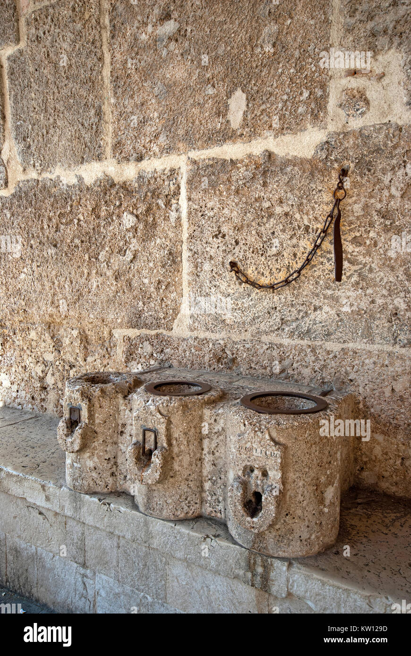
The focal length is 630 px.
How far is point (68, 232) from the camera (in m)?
3.51
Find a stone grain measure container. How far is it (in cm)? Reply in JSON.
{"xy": [210, 452], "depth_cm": 247.4}
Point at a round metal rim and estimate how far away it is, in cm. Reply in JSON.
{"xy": [286, 410], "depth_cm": 230.0}
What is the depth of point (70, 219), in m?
3.49
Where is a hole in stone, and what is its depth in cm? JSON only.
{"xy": [176, 388], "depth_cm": 277.3}
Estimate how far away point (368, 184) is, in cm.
259.0
